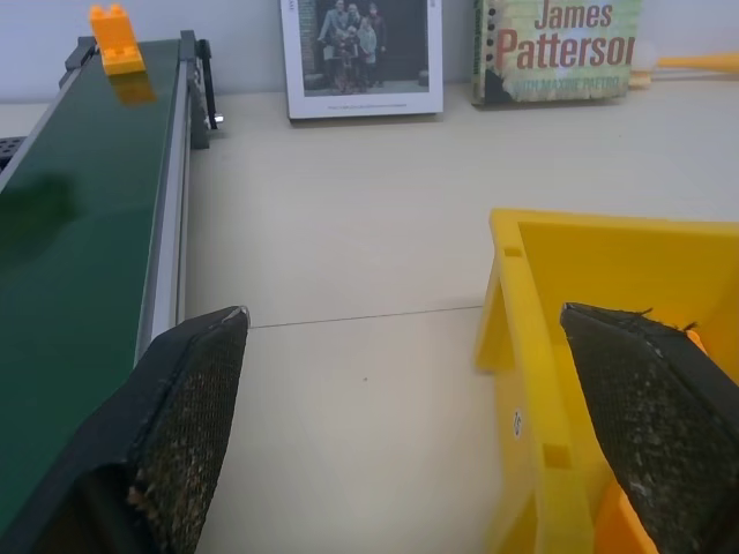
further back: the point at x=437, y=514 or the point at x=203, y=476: The point at x=437, y=514.
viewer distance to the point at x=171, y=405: 63 mm.
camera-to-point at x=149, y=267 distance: 195 mm.
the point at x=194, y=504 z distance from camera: 70 mm.
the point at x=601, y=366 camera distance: 86 mm.
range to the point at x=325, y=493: 192 mm.
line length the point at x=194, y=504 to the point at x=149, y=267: 148 mm.
